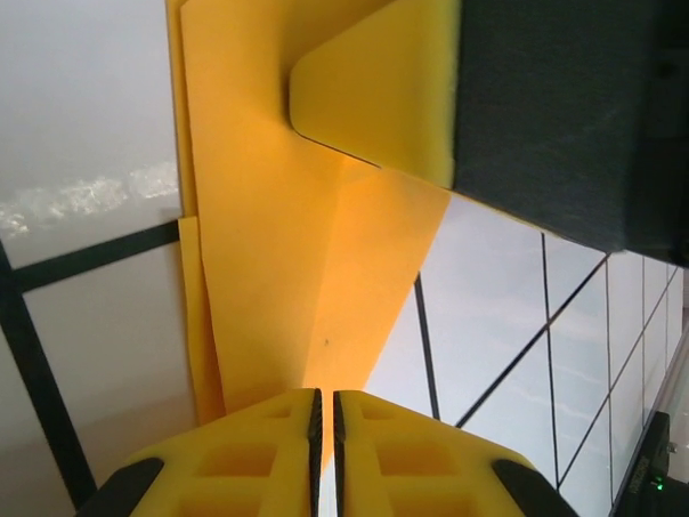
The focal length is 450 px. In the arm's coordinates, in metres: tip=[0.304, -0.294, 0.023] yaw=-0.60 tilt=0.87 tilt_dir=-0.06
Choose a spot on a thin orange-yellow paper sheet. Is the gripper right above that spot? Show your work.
Thin orange-yellow paper sheet: pixel (313, 240)
Going straight down, the gripper lands at: (282, 391)
Gap right in the picture ≈ 0.009 m
Gap up in the picture ≈ 0.035 m
Picture right, in the arm's axes = (cos(yaw), sin(yaw)) = (cos(-0.60), sin(-0.60)) = (0.825, -0.565)
Picture up, in the arm's axes = (-sin(yaw), cos(yaw)) = (0.565, 0.825)
Move = gap right · picture right + gap up · picture up = 0.009 · (0.825, -0.565) + 0.035 · (0.565, 0.825) = (0.027, 0.024) m
Goal = tip + move = (0.304, -0.294) + (0.027, 0.024) = (0.331, -0.270) m
Length of the move = √(0.027² + 0.024²) = 0.036 m
Lined up (within 0.02 m)? 0.036 ≥ 0.02, so no
